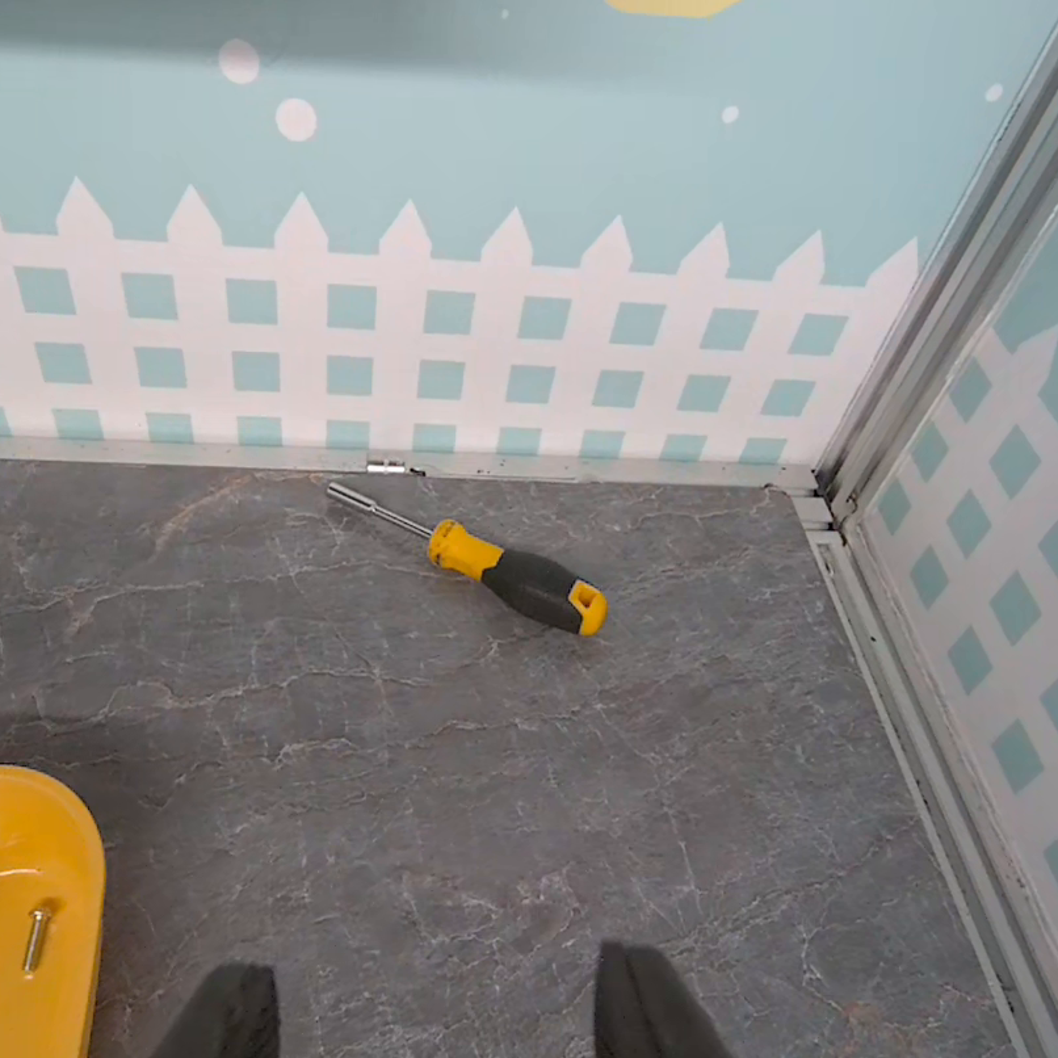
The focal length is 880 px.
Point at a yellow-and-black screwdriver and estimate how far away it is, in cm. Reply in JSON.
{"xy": [529, 580], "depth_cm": 50.9}
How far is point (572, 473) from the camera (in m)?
0.619
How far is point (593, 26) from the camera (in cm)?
45.1
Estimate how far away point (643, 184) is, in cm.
51.2
